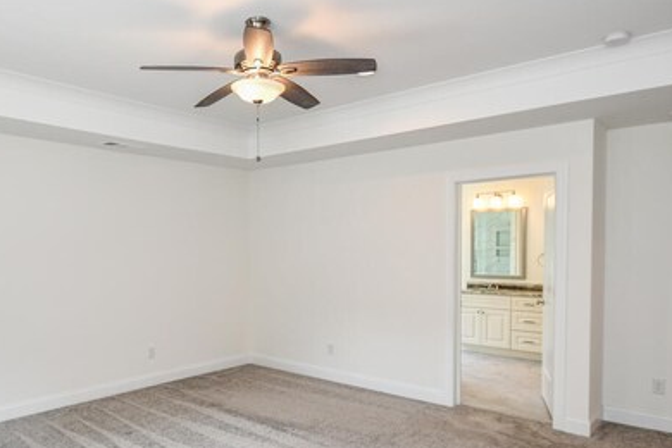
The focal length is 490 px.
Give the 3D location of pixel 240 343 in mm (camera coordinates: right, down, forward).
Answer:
(-1218, 1507, 6020)

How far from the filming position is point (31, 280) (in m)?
4.07

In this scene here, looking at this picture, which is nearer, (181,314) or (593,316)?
(593,316)

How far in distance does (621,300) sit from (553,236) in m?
0.76

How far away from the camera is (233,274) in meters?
5.98

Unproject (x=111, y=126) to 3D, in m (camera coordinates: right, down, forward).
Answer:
(-1.93, -0.83, 4.07)

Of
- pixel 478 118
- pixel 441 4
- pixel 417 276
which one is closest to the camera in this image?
pixel 441 4

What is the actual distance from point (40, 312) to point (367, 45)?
3.53 metres

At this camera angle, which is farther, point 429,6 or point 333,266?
point 333,266

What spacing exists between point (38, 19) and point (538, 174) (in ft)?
12.3

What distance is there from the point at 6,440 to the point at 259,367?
9.55ft

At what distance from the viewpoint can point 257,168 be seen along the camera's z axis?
6.00 meters

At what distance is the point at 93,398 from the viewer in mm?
4406

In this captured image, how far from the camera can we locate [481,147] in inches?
180

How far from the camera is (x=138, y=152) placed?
191 inches

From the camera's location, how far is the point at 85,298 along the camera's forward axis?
14.6 feet

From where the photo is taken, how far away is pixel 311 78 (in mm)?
3792

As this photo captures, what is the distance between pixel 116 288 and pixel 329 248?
229 centimetres

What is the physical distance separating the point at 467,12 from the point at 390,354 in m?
3.27

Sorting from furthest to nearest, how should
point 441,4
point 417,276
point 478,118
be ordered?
1. point 417,276
2. point 478,118
3. point 441,4

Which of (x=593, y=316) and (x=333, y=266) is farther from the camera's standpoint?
(x=333, y=266)

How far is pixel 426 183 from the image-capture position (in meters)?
4.85

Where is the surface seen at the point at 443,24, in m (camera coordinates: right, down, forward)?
(0.60, -1.13, 2.99)
